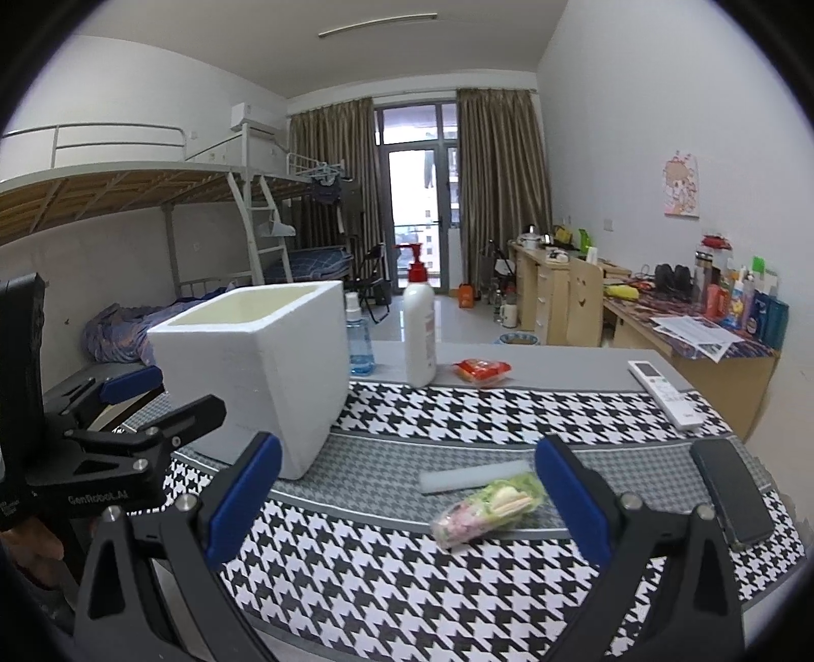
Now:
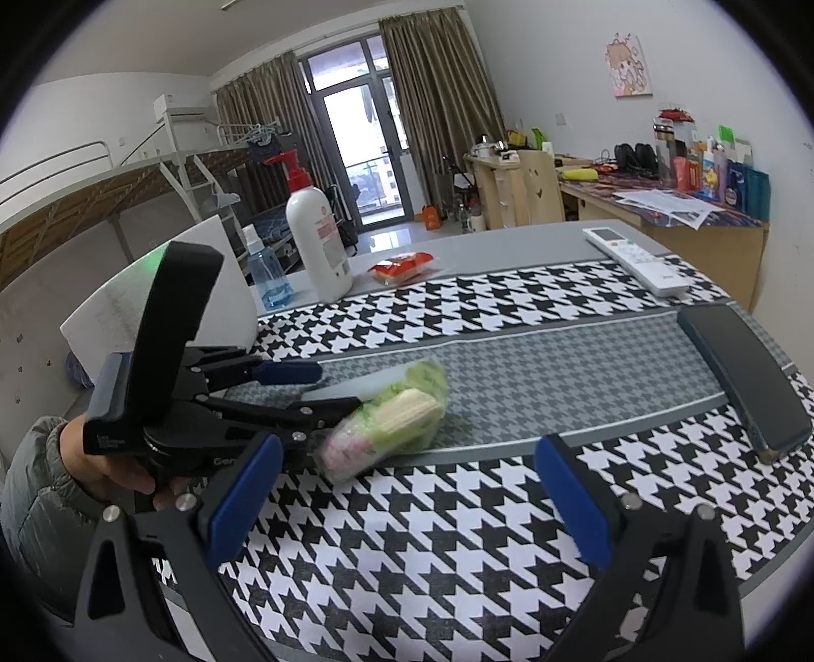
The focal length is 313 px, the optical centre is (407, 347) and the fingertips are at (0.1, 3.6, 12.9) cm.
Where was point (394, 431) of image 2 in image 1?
[502, 515]
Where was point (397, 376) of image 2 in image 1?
[497, 474]
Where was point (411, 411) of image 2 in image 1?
[514, 503]
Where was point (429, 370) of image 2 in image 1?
[530, 478]
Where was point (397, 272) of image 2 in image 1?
[483, 376]
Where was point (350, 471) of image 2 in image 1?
[464, 540]
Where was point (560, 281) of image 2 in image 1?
[609, 408]
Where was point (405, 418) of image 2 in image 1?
[510, 507]
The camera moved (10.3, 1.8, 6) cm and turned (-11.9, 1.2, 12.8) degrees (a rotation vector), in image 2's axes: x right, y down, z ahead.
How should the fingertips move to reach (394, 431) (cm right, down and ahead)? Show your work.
In image 1: (502, 515)
Lens distortion: too large to triangulate
Depth by eye ≈ 16.0 cm
Right of the camera = (x − centre x) × depth / focal length = (394 − 407) × 16.0 / 313 = -0.7 cm
Down from the camera = (y − centre y) × depth / focal length = (431 − 347) × 16.0 / 313 = 4.3 cm
Offset = (right, down, depth) − fingertips = (-0.7, 4.3, 16.0) − (0.1, 3.6, 12.9) = (-0.8, 0.7, 3.1) cm
Between the fingers? no
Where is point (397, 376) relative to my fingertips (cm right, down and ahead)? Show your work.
In image 1: (497, 474)
Lens distortion: too large to triangulate
Depth by eye ≈ 22.3 cm
Right of the camera = (x − centre x) × depth / focal length = (397 − 407) × 22.3 / 313 = -0.7 cm
Down from the camera = (y − centre y) × depth / focal length = (376 − 347) × 22.3 / 313 = 2.1 cm
Offset = (right, down, depth) − fingertips = (-0.7, 2.1, 22.3) − (0.1, 3.6, 12.9) = (-0.8, -1.5, 9.4) cm
Between the fingers? no
